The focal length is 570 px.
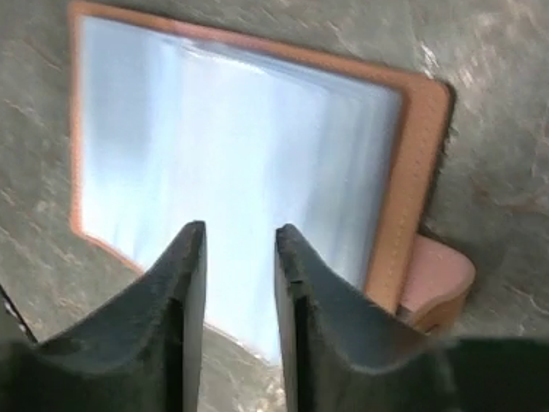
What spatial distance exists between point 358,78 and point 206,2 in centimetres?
6.5

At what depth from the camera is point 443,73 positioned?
14.2cm

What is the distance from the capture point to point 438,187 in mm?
150

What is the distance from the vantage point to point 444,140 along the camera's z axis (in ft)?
0.479

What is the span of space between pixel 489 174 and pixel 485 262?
0.074 ft

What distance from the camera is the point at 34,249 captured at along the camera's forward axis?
310 mm

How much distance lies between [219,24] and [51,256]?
172 mm

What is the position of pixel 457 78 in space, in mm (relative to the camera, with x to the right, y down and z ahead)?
(45, -31, 140)

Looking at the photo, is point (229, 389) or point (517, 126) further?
point (229, 389)

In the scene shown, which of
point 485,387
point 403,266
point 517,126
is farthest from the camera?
point 403,266

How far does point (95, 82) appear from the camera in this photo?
22.2 cm

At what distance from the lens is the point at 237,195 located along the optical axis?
0.610 feet

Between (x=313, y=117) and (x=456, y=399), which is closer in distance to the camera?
(x=456, y=399)

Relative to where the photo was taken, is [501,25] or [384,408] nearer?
[384,408]

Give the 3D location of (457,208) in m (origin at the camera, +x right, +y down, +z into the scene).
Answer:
(0.047, 0.000, 0.148)

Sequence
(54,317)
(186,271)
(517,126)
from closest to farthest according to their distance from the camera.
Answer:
(186,271) → (517,126) → (54,317)

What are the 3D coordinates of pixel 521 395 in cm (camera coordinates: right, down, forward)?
(1.4, 1.1, 3.4)

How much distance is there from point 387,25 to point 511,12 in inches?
1.23

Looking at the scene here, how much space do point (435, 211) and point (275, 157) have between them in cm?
5.0

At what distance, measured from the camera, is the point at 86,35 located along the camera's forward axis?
218 mm

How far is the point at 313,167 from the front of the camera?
166mm

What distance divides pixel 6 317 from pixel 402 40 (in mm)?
305

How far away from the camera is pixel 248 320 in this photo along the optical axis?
19.6cm
